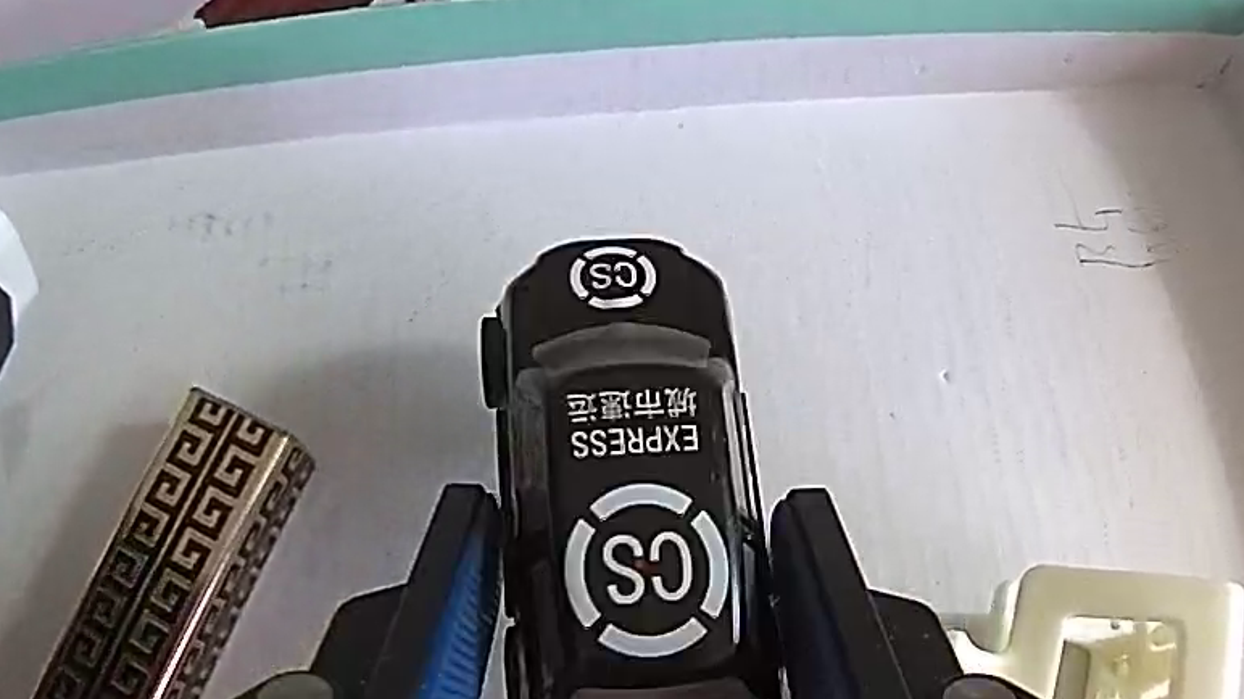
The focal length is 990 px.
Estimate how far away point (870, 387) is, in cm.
16.1
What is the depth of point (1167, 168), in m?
0.184
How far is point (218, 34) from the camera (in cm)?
16.4
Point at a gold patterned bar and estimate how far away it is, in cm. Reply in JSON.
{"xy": [199, 530], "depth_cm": 13.3}
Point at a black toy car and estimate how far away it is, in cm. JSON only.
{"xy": [646, 669], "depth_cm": 9.6}
